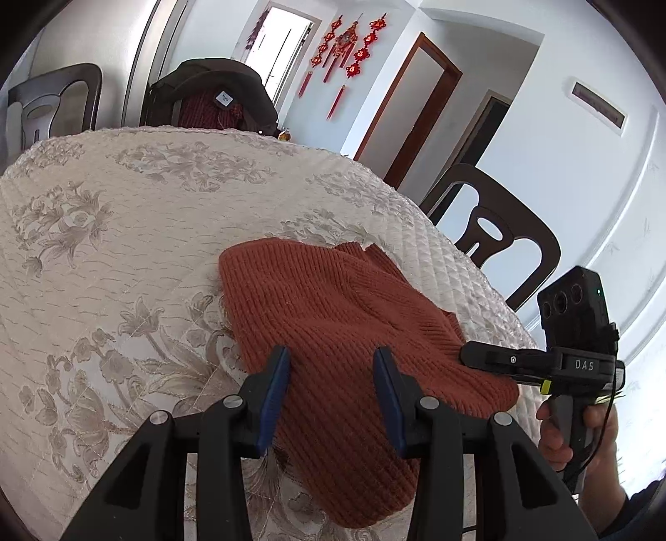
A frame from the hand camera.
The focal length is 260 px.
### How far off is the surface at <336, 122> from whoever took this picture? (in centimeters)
220.6 centimeters.

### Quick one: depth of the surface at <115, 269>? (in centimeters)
14.6 centimeters.

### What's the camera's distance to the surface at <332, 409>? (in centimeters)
11.4 centimeters.

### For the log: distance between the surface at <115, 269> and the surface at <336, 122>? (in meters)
2.640 meters.

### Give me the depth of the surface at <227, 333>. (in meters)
0.158 meters.

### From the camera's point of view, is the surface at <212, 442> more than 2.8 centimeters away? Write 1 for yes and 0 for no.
1

